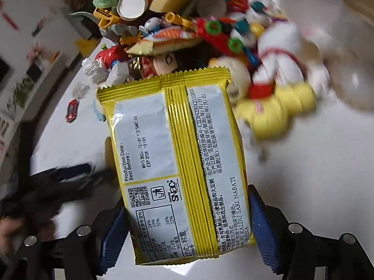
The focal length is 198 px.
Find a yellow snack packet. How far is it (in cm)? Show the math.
Position in the image: (175, 150)
Edge pixels: (118, 179), (243, 156)
Span in the image = √((243 − 118)² + (179 − 156)²) = 127 px
True span ≈ 6.8 cm
Depth = focal length × true span ÷ span in the image = 198 × 6.8 ÷ 127 = 10.6 cm
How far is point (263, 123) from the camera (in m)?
0.20
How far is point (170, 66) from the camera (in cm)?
25.9
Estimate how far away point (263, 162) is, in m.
0.22
